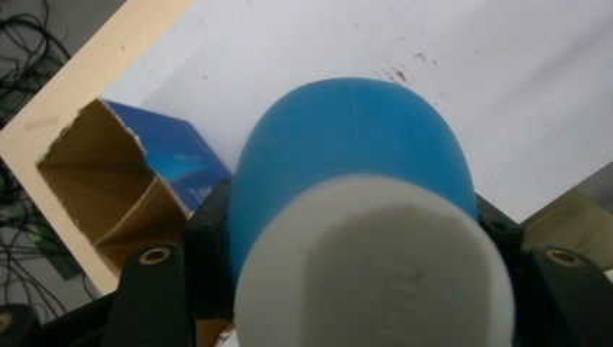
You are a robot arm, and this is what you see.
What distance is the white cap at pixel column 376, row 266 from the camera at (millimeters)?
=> about 57mm
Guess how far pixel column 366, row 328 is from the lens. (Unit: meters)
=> about 0.056m
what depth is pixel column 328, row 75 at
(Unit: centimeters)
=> about 41.5cm
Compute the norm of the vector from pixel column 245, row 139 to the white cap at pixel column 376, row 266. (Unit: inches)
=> about 15.7in
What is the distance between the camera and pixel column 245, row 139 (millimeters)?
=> about 437mm
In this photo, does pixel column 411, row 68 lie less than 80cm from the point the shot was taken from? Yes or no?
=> yes
